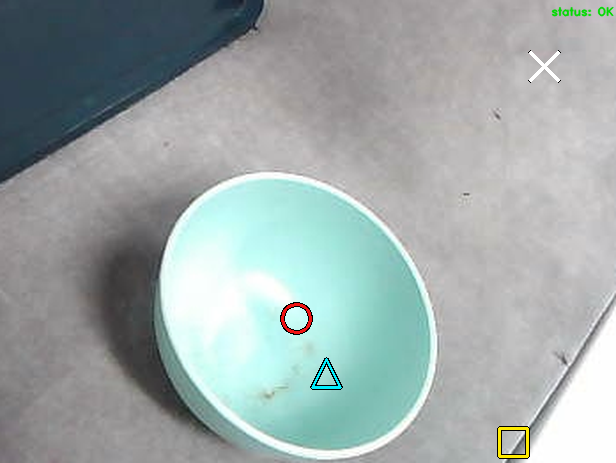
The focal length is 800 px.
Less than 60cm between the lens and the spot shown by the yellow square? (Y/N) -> Y
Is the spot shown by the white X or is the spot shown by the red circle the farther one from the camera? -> the spot shown by the white X
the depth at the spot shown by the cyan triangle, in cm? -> 35.2cm
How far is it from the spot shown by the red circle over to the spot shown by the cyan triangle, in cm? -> 3.3cm
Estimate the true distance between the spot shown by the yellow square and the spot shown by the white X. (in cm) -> 28.2cm
